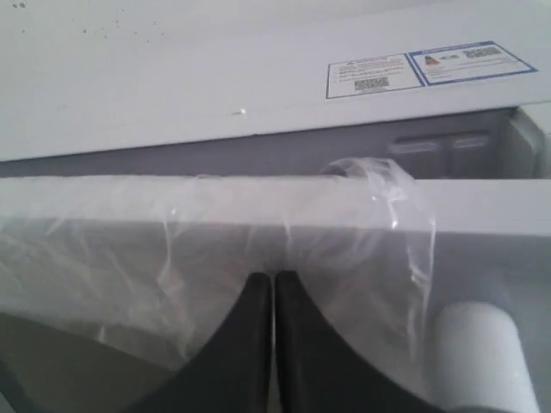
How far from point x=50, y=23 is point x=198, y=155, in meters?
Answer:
Just about 0.400 m.
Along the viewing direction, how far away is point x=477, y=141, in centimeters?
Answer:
Around 16.9 cm.
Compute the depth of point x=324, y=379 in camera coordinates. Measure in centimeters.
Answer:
Around 6.8 cm.
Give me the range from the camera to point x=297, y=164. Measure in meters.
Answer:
It's about 0.185 m away.
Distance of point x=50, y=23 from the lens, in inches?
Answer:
18.9 in from the camera.
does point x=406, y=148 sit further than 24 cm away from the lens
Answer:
no
